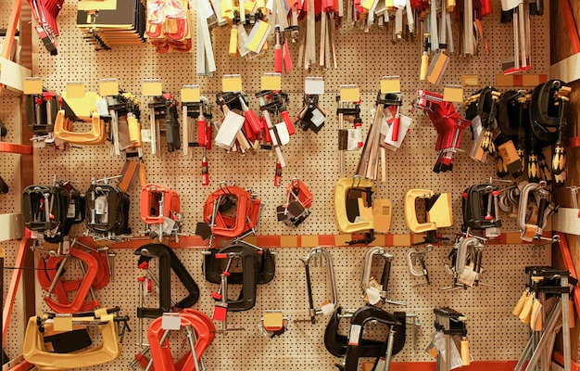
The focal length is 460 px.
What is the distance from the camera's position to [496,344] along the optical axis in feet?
10.3

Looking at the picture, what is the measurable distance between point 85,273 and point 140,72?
4.64 ft

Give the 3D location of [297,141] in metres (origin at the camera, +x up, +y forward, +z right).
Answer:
(0.30, 3.12, 0.05)

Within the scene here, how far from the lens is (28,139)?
10.4 ft

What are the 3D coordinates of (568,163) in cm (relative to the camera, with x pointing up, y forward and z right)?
(14, 302, 184)

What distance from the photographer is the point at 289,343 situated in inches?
123

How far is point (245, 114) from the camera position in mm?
2914

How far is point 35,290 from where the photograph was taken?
3139 mm

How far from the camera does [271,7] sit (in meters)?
2.87

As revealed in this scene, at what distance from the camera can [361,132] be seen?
10.0 feet

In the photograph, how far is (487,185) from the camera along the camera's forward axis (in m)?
2.93

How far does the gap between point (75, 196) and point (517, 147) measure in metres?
2.90

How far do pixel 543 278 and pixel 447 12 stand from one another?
180 cm

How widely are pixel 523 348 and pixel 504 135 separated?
1456 millimetres

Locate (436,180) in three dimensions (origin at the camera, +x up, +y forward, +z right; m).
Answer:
(0.03, 3.13, 1.01)

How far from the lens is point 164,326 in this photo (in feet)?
9.48

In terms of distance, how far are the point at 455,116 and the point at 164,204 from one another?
1938 millimetres

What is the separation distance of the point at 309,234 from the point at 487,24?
189 cm
